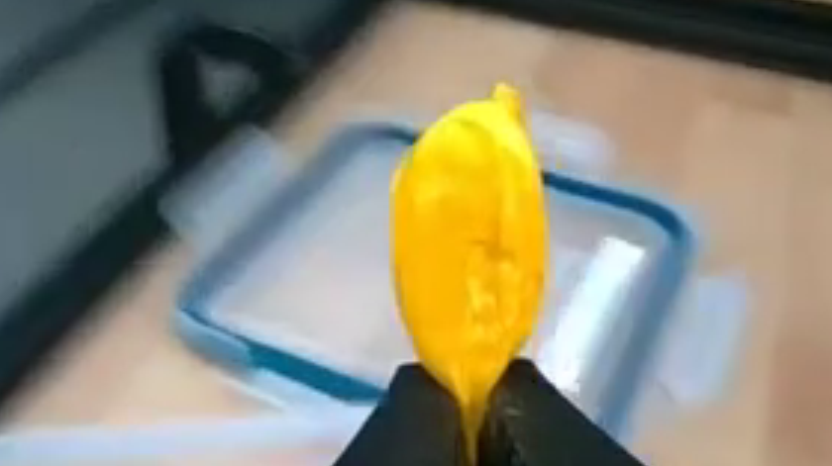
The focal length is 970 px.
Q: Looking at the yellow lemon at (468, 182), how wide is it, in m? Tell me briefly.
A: To grasp the yellow lemon at (468, 182), the gripper must open about 0.015m.
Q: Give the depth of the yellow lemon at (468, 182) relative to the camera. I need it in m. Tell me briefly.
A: The range from the camera to the yellow lemon at (468, 182) is 0.094m.
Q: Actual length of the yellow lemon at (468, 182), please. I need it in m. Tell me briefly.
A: Measured end to end, the yellow lemon at (468, 182) is approximately 0.032m.
